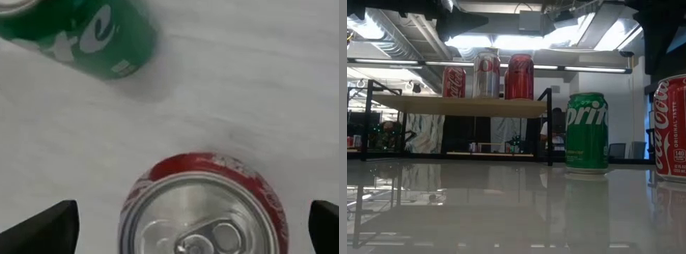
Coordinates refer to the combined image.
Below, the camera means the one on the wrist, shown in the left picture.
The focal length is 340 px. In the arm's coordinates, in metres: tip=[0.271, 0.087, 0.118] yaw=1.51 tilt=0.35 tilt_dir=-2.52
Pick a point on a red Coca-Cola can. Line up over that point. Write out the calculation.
Red Coca-Cola can: at (201, 246)
Spot straight below the gripper: (203, 212)
Gap right in the image ≈ 0.000 m
Gap up in the image ≈ -0.012 m
Image right, in the arm's axes = (cos(yaw), sin(yaw)) = (cos(1.51), sin(1.51)) = (0.061, 0.998)
Image up, in the arm's axes = (-sin(yaw), cos(yaw)) = (-0.998, 0.061)
Move = gap right × image right + gap up × image up = 0.000 × (0.061, 0.998) + (-0.012) × (-0.998, 0.061) = (0.012, -0.001) m
Goal = tip + move = (0.271, 0.087) + (0.012, -0.001) = (0.283, 0.086) m
Distance to move = √(0.012² + (-0.001)²) = 0.012 m
Lined up before the move (within 0.02 m)? 0.012 < 0.02, so yes
